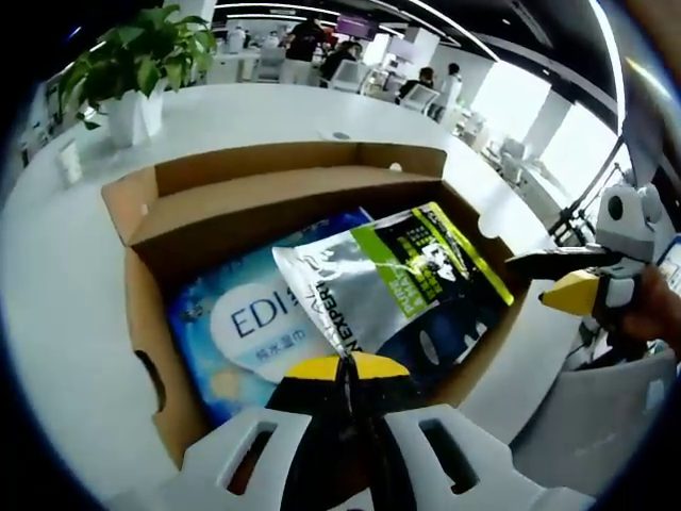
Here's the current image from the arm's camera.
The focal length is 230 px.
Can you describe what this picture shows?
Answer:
A gripper is held over an open cardboard box with two packages in it, on a white table in an office with people in the background.
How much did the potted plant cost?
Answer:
The photo can't show what the plant cost.
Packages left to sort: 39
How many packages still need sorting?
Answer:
There are 39 packages left to sort.
Can you tell me whether the blue wipes pack seen at (245, 319) or the spot at pixel (324, 161) is closer to the camera?
Answer:
the blue wipes pack seen at (245, 319)
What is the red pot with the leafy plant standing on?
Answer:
The pot is white, and it stands on the white table.
